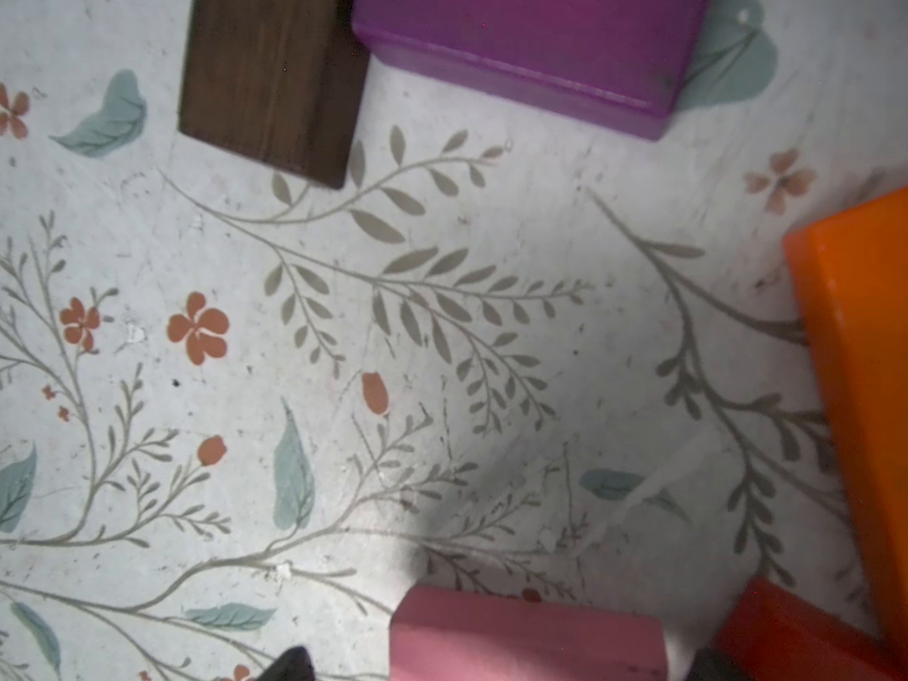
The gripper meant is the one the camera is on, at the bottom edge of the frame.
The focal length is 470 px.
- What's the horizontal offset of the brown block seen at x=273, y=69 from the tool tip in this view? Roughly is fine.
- left: 4 centimeters
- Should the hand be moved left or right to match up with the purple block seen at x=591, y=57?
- right
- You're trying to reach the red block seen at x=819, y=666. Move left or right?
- right
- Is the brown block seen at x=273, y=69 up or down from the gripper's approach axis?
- up
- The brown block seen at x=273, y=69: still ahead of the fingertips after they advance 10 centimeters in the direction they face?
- no
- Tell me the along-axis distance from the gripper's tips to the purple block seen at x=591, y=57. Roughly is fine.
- 3 centimeters
